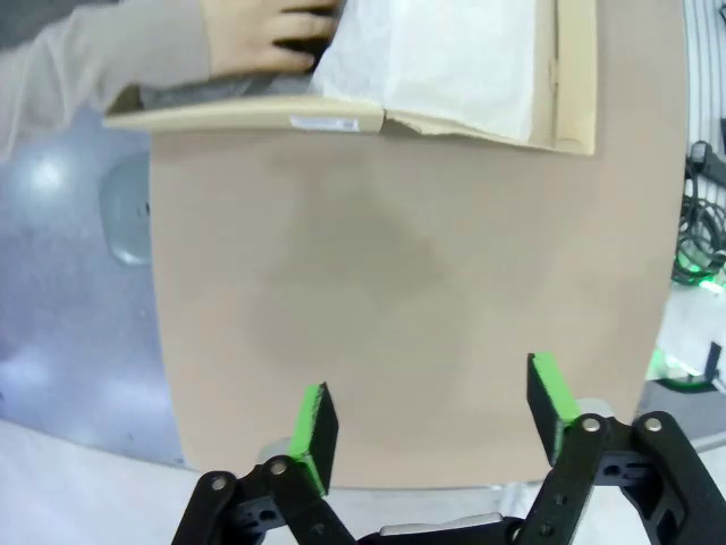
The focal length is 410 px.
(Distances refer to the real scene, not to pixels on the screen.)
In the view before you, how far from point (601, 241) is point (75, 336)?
1804 millimetres

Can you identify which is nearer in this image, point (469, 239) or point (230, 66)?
point (230, 66)

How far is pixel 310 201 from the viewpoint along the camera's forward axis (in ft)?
1.266

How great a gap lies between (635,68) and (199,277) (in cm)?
53.5

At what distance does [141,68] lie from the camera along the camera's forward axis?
238 mm

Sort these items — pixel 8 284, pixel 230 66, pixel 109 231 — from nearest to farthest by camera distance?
pixel 230 66 → pixel 109 231 → pixel 8 284

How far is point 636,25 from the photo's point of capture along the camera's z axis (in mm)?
333

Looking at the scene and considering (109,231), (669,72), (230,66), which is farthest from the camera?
(109,231)

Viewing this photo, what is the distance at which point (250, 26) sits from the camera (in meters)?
0.249

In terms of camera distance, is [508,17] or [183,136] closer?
[508,17]

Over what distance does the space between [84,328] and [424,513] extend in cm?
165.7

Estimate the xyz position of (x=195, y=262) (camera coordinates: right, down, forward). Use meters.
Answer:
(-0.174, -0.017, 0.400)

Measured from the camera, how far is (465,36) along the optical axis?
265 millimetres

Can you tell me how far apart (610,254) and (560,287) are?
73 mm

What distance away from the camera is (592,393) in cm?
44.9

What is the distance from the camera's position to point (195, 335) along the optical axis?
1.380 feet

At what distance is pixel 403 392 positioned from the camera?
44.0cm

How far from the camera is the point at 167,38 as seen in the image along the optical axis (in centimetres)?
23.1

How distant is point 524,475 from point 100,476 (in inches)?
80.02

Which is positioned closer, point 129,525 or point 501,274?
point 501,274

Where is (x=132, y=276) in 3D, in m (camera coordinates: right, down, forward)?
(-0.846, -0.010, 1.338)

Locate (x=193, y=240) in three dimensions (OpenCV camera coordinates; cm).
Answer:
(-17.4, -4.0, 39.4)

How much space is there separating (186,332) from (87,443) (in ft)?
5.879
